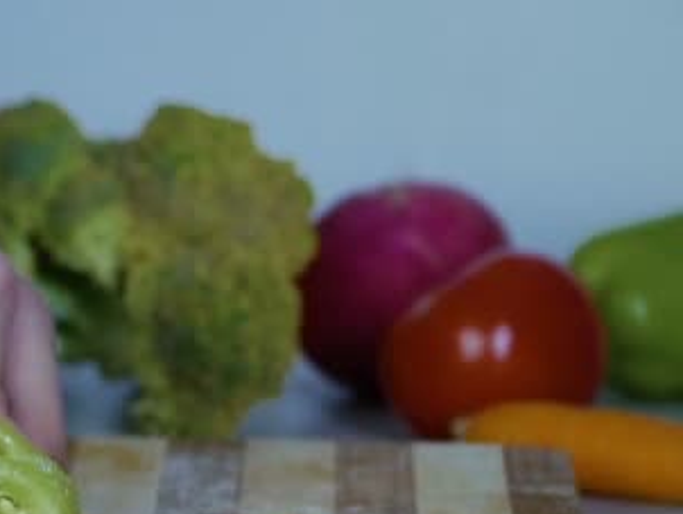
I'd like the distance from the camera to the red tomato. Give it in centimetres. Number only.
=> 107.5
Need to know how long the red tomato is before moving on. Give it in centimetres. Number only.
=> 7.1
